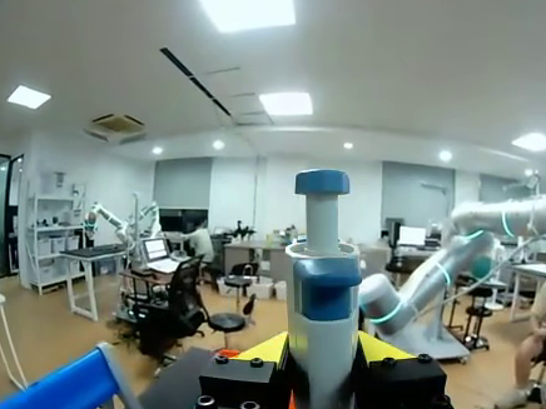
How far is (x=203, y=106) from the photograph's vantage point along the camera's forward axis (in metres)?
3.325

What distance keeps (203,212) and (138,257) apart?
9.656 ft

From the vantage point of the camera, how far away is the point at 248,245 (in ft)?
13.405

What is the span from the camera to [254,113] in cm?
355.4

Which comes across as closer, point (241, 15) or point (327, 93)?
point (241, 15)

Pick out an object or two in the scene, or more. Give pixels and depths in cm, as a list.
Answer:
- pipette (321, 360): 7.5 cm

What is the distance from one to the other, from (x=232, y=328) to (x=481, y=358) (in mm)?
2297

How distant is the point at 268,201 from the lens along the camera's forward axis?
5.259m

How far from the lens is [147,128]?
3.969 meters

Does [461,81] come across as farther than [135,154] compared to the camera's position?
No

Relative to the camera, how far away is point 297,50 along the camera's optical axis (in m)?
2.031

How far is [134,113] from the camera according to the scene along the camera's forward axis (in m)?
3.261

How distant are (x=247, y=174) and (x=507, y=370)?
5.224 m

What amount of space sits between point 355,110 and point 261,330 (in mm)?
2907

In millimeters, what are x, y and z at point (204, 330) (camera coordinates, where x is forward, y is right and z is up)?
(2533, -770, -1299)

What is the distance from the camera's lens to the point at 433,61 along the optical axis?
175.9 centimetres

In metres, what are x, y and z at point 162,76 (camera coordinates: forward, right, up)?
(2.411, -1.213, 1.355)

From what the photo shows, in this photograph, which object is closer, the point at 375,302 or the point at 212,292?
the point at 375,302
